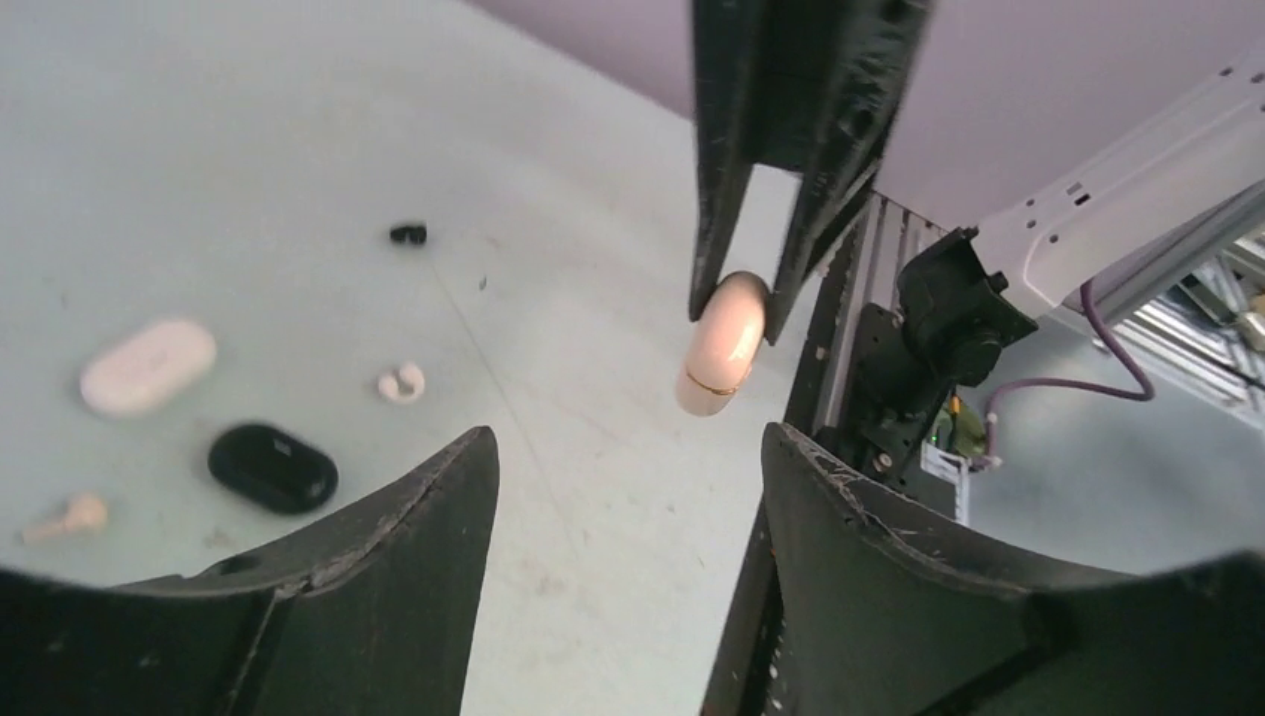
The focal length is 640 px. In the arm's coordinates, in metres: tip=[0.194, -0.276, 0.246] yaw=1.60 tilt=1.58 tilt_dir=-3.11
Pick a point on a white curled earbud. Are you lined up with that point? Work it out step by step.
White curled earbud: pixel (727, 342)
Where the gripper would land if lowered vertically: (498, 683)
Error right in the image ≈ 0.043 m
Error up in the image ≈ 0.063 m
Image right, in the arm's axes = (cos(yaw), sin(yaw)) = (cos(1.60), sin(1.60)) = (-0.029, 1.000)
Image up, in the arm's axes = (-sin(yaw), cos(yaw)) = (-1.000, -0.029)
Move = error right × image right + error up × image up = 0.043 × (-0.029, 1.000) + 0.063 × (-1.000, -0.029) = (-0.064, 0.041) m
Target = tip + move = (0.194, -0.276) + (-0.064, 0.041) = (0.130, -0.235) m
Distance to move = √((-0.064)² + 0.041²) = 0.076 m
Lined up (within 0.02 m)? 0.076 ≥ 0.02, so no
